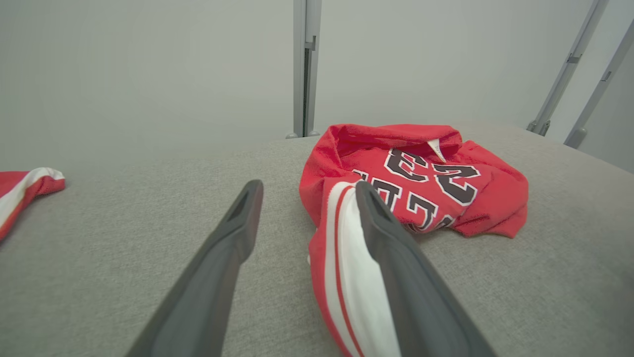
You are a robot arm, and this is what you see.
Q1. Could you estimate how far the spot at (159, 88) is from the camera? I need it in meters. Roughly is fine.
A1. 0.56 meters.

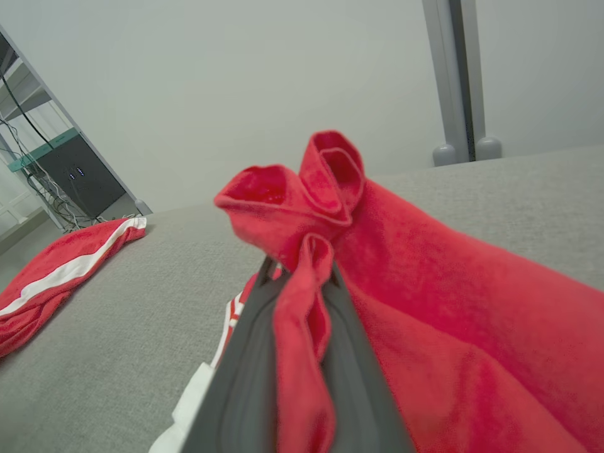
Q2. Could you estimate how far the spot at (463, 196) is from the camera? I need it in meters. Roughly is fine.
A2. 0.25 meters.

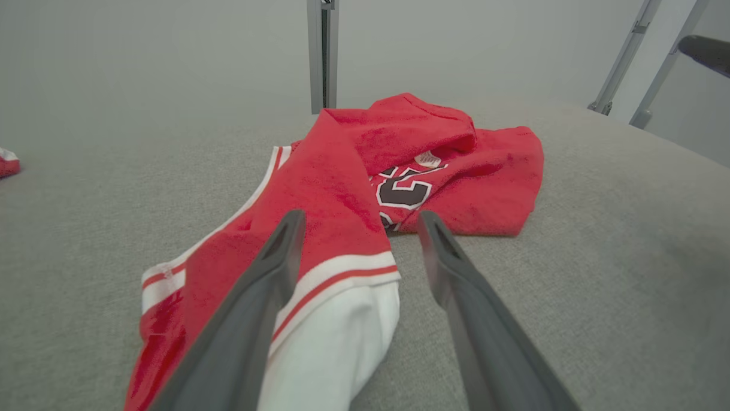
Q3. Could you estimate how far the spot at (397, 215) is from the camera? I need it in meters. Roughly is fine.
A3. 0.20 meters.

